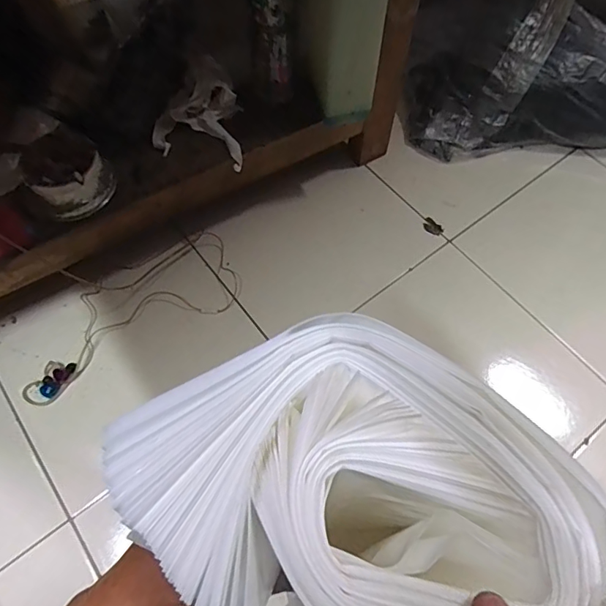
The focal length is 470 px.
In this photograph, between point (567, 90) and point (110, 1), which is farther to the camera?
point (567, 90)

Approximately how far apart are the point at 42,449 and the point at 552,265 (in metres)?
0.690

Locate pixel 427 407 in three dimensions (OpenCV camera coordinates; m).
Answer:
(0.059, 0.050, 0.226)

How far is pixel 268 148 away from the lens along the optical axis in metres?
0.573

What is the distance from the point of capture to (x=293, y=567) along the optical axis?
0.634 ft

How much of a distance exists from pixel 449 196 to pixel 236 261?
1.093 feet

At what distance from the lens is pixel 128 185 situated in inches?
21.53

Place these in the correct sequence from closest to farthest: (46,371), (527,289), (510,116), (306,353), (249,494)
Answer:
(249,494) → (306,353) → (46,371) → (527,289) → (510,116)

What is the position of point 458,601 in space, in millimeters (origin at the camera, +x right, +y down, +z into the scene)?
(62, 120, 190)

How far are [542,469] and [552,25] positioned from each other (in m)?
0.714

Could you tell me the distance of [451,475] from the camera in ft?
0.705

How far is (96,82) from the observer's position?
53.1cm

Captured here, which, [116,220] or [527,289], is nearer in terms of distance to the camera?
[116,220]

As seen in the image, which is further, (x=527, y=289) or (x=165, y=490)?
(x=527, y=289)

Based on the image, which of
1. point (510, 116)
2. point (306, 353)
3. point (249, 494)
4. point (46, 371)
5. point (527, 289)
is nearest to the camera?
point (249, 494)

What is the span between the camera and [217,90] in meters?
0.573

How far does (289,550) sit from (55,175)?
53.4 centimetres

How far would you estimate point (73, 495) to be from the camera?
521mm

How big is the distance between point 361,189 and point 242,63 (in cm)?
24.4

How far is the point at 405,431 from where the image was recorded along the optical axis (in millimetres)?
222

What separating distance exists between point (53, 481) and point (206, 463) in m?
0.408

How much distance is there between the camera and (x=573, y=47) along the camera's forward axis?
0.682m

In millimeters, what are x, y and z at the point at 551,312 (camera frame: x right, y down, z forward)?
(330, 13, 629)
